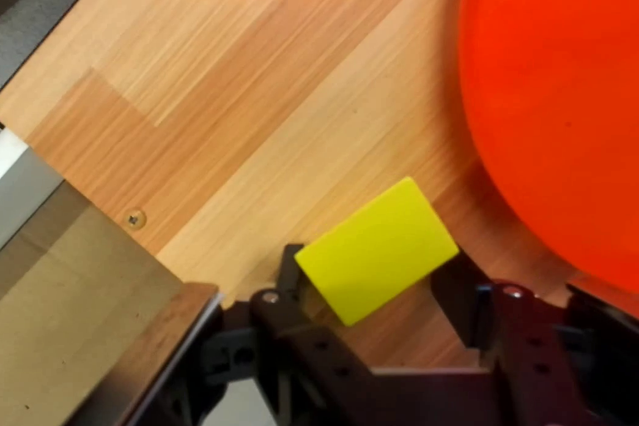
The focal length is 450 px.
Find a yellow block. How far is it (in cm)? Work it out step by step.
Location: (388, 245)
Endpoints: (320, 293), (435, 212)
Size in the image = sqrt((435 - 320)^2 + (293 - 212)^2) = 141 px
Physical size ≈ 4.6 cm
Distance from the camera = focal length * physical size / size in the image = 450 * 4.6 / 141 = 14.7 cm
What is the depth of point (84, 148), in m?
0.160
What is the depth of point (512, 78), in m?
0.157
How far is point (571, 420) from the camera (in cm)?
7.3
